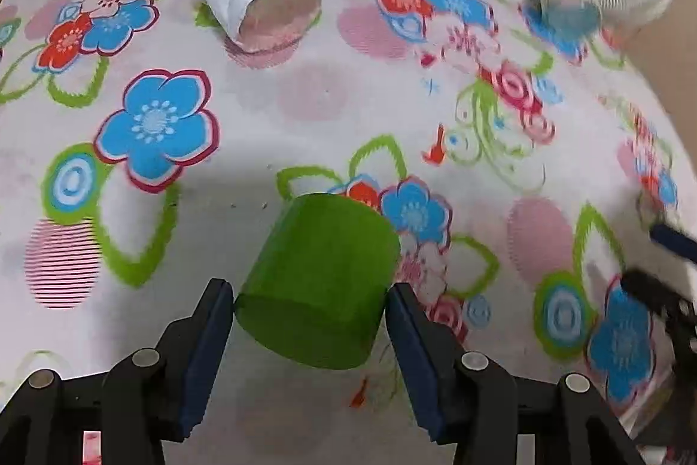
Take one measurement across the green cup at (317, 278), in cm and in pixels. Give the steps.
Physical span ≈ 4.2 cm
Edge pixels: (258, 257), (385, 303)
Apparent span = √((385 − 258)² + (303 − 257)²) = 135 px
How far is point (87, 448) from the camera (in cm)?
13.7
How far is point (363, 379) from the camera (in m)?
0.163
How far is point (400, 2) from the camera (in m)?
0.279
